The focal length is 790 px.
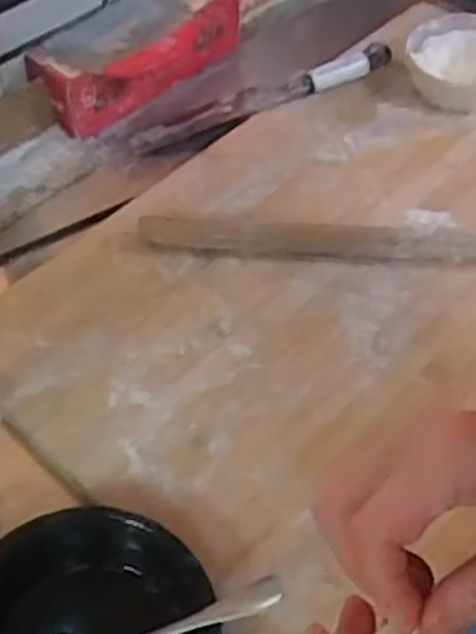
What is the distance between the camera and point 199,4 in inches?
33.07

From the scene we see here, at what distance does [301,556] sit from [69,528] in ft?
0.520

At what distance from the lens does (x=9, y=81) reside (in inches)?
30.39

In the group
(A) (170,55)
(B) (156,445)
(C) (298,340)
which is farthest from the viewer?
(A) (170,55)

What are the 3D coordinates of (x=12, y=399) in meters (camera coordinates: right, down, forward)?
(-0.175, 0.064, 0.600)

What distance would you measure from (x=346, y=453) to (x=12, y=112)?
45.8cm

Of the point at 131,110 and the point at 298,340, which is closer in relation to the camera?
the point at 298,340

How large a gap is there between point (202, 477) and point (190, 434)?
38mm

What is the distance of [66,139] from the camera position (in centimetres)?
79.3

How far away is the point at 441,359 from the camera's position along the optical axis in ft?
2.060

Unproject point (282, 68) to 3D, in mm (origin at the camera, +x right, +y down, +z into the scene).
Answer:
(48, -272, 876)

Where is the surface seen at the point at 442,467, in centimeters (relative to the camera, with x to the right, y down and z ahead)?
(6.8, 5.1, 26.3)

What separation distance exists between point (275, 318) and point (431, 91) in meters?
0.298

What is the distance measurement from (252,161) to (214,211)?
0.085 metres

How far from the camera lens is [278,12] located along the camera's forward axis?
0.899 metres

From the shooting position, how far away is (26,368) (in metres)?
0.614

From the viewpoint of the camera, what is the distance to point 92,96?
782mm

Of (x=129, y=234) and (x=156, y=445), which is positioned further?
(x=129, y=234)

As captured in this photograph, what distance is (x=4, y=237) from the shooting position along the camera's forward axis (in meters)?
0.745

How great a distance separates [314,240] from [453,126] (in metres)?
0.208

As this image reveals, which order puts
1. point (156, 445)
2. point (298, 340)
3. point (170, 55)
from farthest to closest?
point (170, 55), point (298, 340), point (156, 445)

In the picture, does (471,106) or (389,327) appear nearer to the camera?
(389,327)

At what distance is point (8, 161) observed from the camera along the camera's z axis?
774 mm
